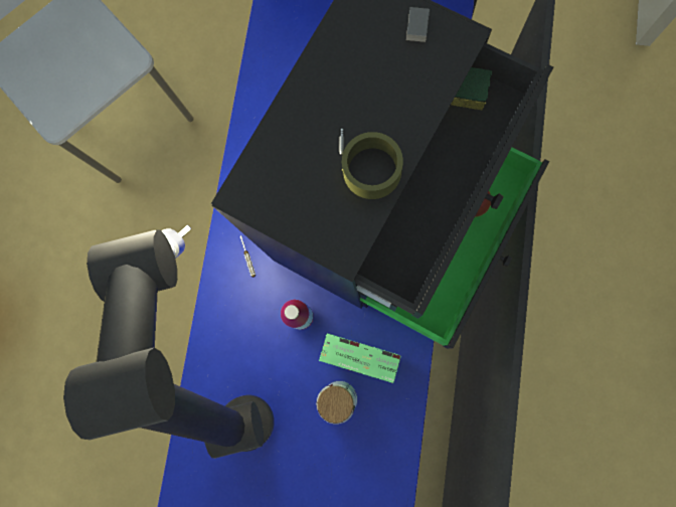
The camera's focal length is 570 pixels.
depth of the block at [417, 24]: 0.92 m
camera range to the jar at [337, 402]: 1.24 m
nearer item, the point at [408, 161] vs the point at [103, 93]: the point at [408, 161]
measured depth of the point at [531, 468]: 2.02 m
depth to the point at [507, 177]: 1.33 m
